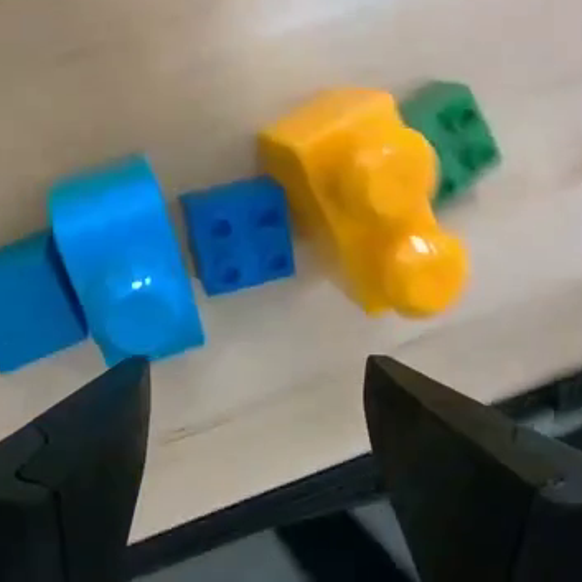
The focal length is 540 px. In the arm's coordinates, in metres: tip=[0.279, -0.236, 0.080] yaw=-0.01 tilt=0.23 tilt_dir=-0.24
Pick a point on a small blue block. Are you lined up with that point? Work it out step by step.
Small blue block: at (234, 211)
Spot straight below the gripper: (197, 264)
Error right in the image ~ 0.012 m
Error up in the image ~ 0.017 m
Image right, in the arm's axes = (cos(yaw), sin(yaw)) = (cos(-0.01), sin(-0.01)) = (1.000, -0.010)
Image up, in the arm's axes = (-sin(yaw), cos(yaw)) = (0.010, 1.000)
Move = error right * image right + error up * image up = 0.012 * (1.000, -0.010) + 0.017 * (0.010, 1.000) = (0.012, 0.017) m
Goal = tip + move = (0.279, -0.236) + (0.012, 0.017) = (0.291, -0.219) m
Distance to move = sqrt(0.012**2 + 0.017**2) = 0.021 m
Lined up (within 0.02 m)? 0.021 >= 0.02, so no
